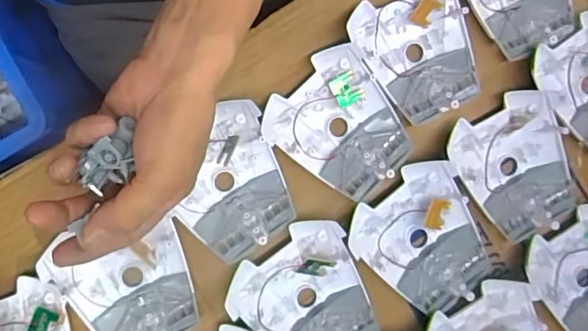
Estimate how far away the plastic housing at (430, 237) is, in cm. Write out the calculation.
Edges: (402, 167), (470, 300)
Actual span ≈ 11.8 cm
Apparent span = √((470 − 402)² + (300 − 167)²) = 149 px
Focal length ≈ 490 px
Depth = focal length × actual span / apparent span = 490 × 11.8 / 149 = 38.8 cm
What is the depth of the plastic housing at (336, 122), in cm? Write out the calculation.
Edges: (273, 95), (372, 199)
Actual span ≈ 11.4 cm
Apparent span = √((372 − 273)² + (199 − 95)²) = 144 px
Depth = focal length × actual span / apparent span = 490 × 11.4 / 144 = 38.8 cm
